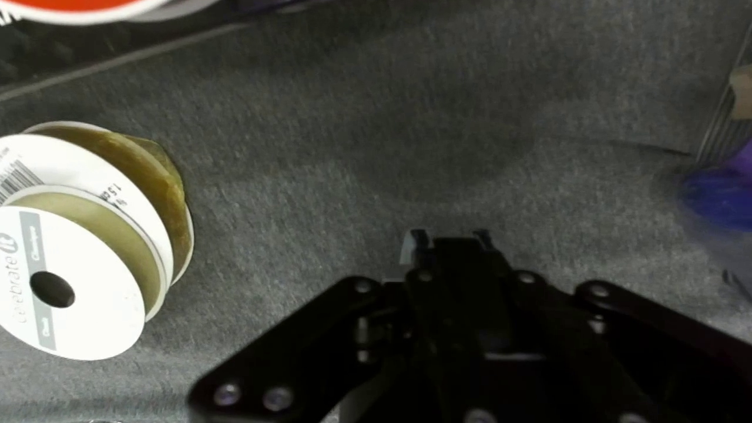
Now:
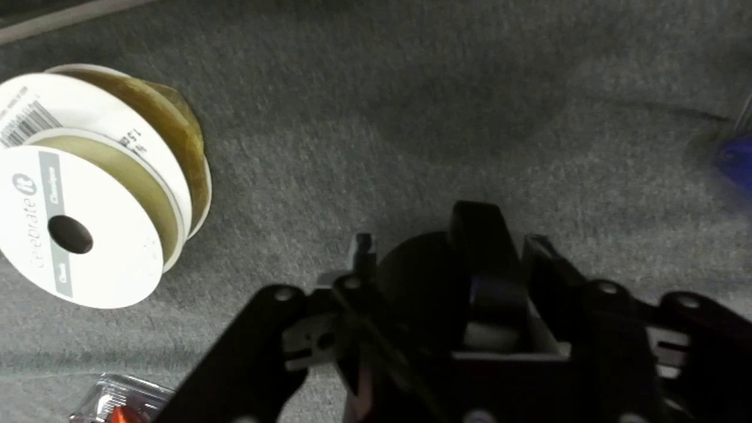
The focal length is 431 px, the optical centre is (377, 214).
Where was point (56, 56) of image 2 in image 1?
[39, 114]
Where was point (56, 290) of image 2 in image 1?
[39, 344]
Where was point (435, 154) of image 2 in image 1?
[411, 194]
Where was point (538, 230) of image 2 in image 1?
[516, 263]
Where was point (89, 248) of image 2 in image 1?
[71, 301]
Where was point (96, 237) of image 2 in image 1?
[76, 290]
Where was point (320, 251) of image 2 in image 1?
[302, 290]
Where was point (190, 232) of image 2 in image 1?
[173, 279]
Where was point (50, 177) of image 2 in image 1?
[31, 236]
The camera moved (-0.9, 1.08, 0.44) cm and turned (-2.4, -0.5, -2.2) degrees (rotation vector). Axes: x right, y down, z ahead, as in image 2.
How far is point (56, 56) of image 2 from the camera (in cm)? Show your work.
In image 1: (39, 114)
Lens distortion: small
Corrected for the turn = (39, 114) rotated by (2.4, 0.5, 2.2) degrees = (46, 83)
Shift in y = 83 - 56 = 27 px
Pixels from centre = 83 - 214 = -131 px
Depth = (focal length * move down - pixels from centre * move ahead) / shift = (431 * 1.08 - (-131) * 0.44) / 27 = (465.48 - (-57.64)) / 27 = 523.12 / 27 = 19.4 cm
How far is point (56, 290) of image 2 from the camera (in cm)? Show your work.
In image 1: (39, 344)
Lens distortion: small
Corrected for the turn = (39, 344) rotated by (2.4, 0.5, 2.2) degrees = (44, 311)
Shift in y = 311 - 290 = 21 px
Pixels from centre = 311 - 214 = 97 px
Depth = (focal length * move down - pixels from centre * move ahead) / shift = (431 * 1.08 - 97 * 0.44) / 21 = (465.48 - 42.68) / 21 = 422.8 / 21 = 20.1 cm
